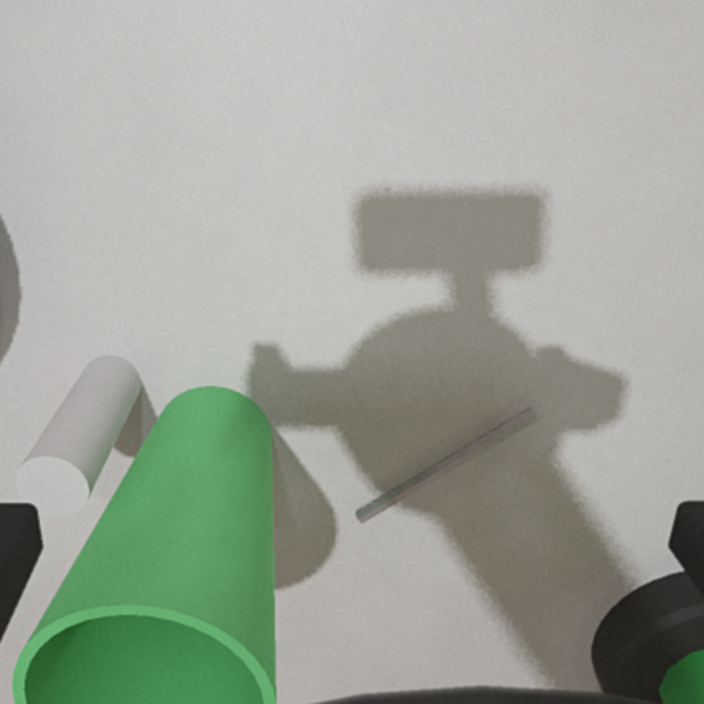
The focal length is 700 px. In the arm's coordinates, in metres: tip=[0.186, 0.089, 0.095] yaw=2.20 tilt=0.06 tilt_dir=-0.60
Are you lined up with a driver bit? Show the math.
Driver bit: at (448, 464)
Spot straight below the gripper: (341, 211)
Offset right in the image: about 0.044 m
Offset up in the image: about -0.100 m
Image right, in the arm's axes = (cos(yaw), sin(yaw)) = (cos(2.20), sin(2.20)) = (-0.589, 0.808)
Image up, in the arm's axes = (-sin(yaw), cos(yaw)) = (-0.808, -0.589)
Move = offset right * image right + offset up * image up = 0.044 * (-0.589, 0.808) + (-0.100) * (-0.808, -0.589) = (0.055, 0.094) m
Goal = tip + move = (0.186, 0.089) + (0.055, 0.094) = (0.241, 0.183) m
Distance to move = sqrt(0.055^2 + 0.094^2) = 0.109 m
Lined up (within 0.02 m)? 0.109 >= 0.02, so no
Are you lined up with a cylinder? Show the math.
Cylinder: at (79, 438)
Spot straight below the gripper: (341, 211)
Offset right in the image: about -0.081 m
Offset up in the image: about -0.060 m
Image right, in the arm's axes = (cos(yaw), sin(yaw)) = (cos(2.20), sin(2.20)) = (-0.589, 0.808)
Image up, in the arm's axes = (-sin(yaw), cos(yaw)) = (-0.808, -0.589)
Move = offset right * image right + offset up * image up = -0.081 * (-0.589, 0.808) + (-0.060) * (-0.808, -0.589) = (0.096, -0.030) m
Goal = tip + move = (0.186, 0.089) + (0.096, -0.030) = (0.282, 0.059) m
Distance to move = sqrt(0.096^2 + (-0.030)^2) = 0.101 m
Lined up (within 0.02 m)? 0.101 >= 0.02, so no
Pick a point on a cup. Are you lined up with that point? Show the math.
Cup: at (176, 567)
Spot straight below the gripper: (341, 211)
Offset right in the image: about -0.041 m
Offset up in the image: about -0.063 m
Image right, in the arm's axes = (cos(yaw), sin(yaw)) = (cos(2.20), sin(2.20)) = (-0.589, 0.808)
Image up, in the arm's axes = (-sin(yaw), cos(yaw)) = (-0.808, -0.589)
Move = offset right * image right + offset up * image up = -0.041 * (-0.589, 0.808) + (-0.063) * (-0.808, -0.589) = (0.075, 0.004) m
Goal = tip + move = (0.186, 0.089) + (0.075, 0.004) = (0.261, 0.093) m
Distance to move = sqrt(0.075^2 + 0.004^2) = 0.075 m
Lined up (within 0.02 m)? 0.075 >= 0.02, so no
